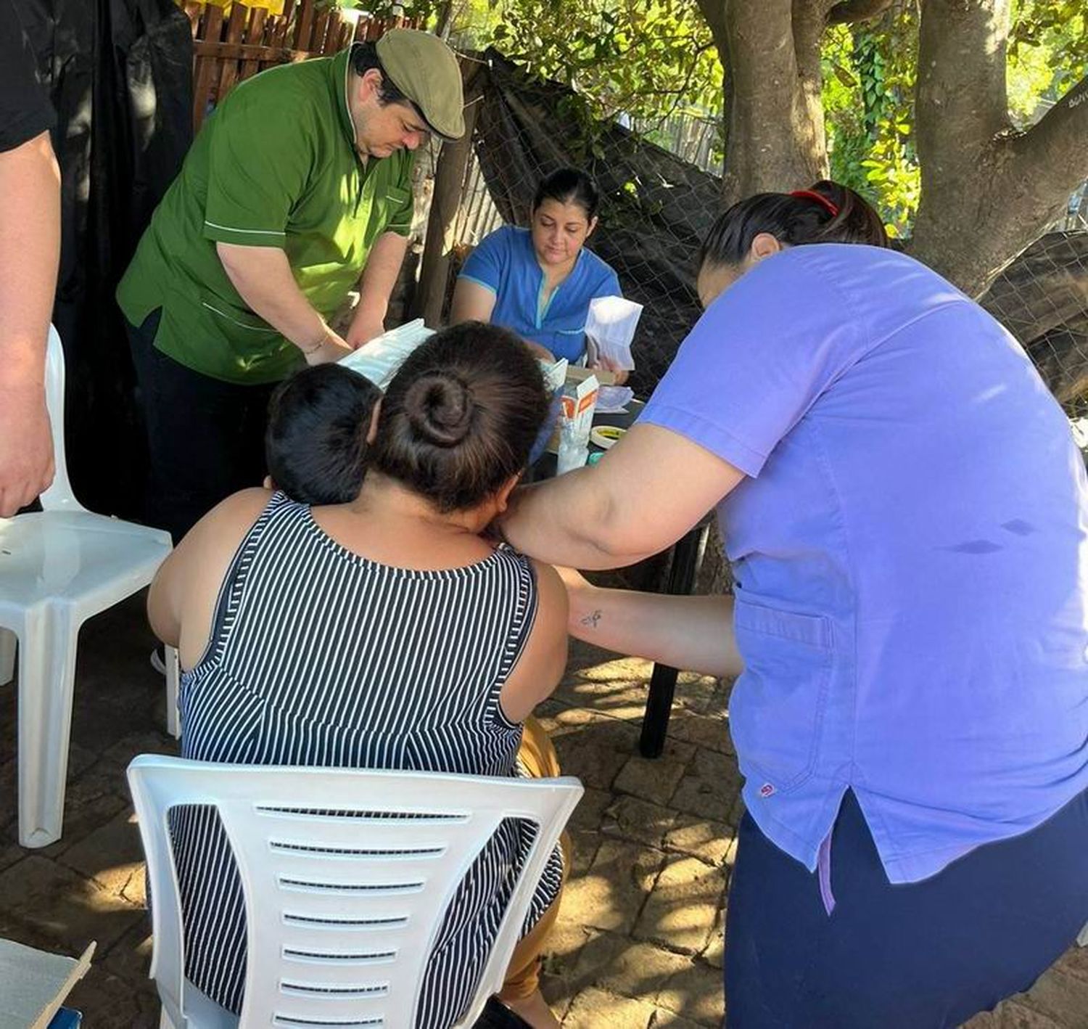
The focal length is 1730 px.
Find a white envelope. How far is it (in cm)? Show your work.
Position in the image: (611, 331)
Endpoints: (609, 366), (613, 296)
Apparent span = √((613 − 609)² + (366 − 296)²) = 70 px
Physical span ≈ 17.6 cm
Depth = focal length × physical span / apparent span = 1730 × 17.6 / 70 = 435.0 cm
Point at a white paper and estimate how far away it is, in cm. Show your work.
Position in the image: (386, 352)
Endpoints: (352, 370), (426, 326)
Apparent span = √((426 − 352)² + (370 − 326)²) = 86 px
Physical span ≈ 15.7 cm
Depth = focal length × physical span / apparent span = 1730 × 15.7 / 86 = 315.8 cm
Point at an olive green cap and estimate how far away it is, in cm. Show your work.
Position in the image: (426, 78)
Endpoints: (393, 28), (463, 134)
Apparent span = √((463 − 393)² + (134 − 28)²) = 127 px
Physical span ≈ 25.5 cm
Depth = focal length × physical span / apparent span = 1730 × 25.5 / 127 = 347.4 cm
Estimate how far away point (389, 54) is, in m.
3.476
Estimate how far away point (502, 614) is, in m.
2.473
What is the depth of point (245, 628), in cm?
242.9
